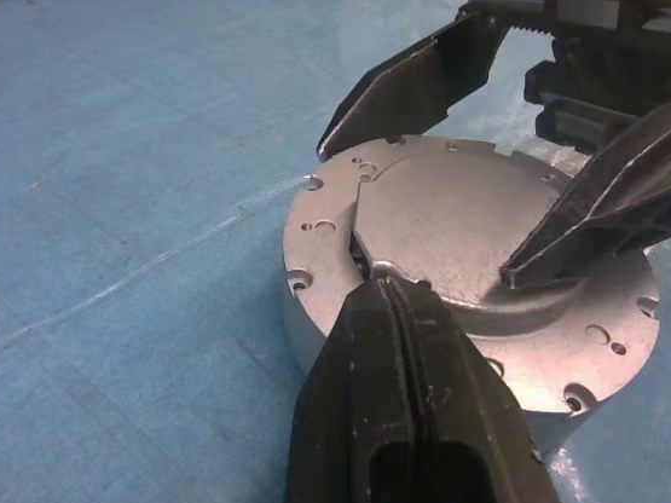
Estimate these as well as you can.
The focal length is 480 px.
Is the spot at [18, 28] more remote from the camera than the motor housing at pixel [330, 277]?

Yes

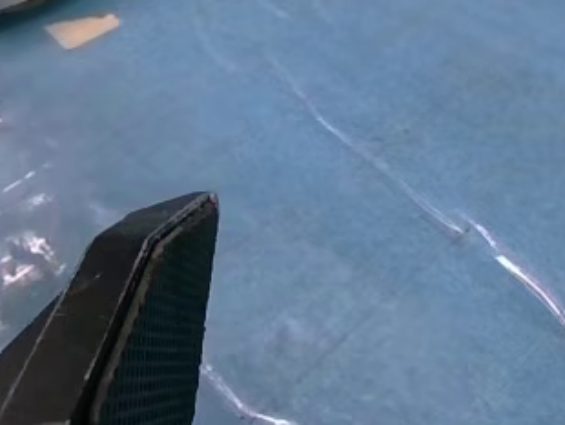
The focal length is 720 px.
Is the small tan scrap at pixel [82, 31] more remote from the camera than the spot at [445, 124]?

Yes

